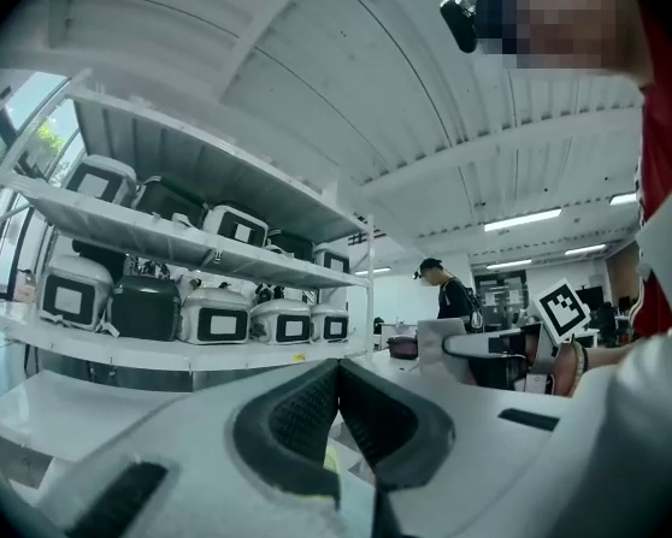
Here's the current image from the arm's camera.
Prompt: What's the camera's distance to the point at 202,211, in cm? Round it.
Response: 68 centimeters or so.

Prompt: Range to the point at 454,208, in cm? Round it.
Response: It's 259 centimeters away.

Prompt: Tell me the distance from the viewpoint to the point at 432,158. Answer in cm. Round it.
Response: It's about 167 centimeters away.

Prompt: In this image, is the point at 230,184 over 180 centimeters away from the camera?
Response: No.

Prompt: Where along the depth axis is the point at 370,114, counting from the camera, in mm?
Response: 1360 millimeters from the camera.

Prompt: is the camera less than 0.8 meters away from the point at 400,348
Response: No.

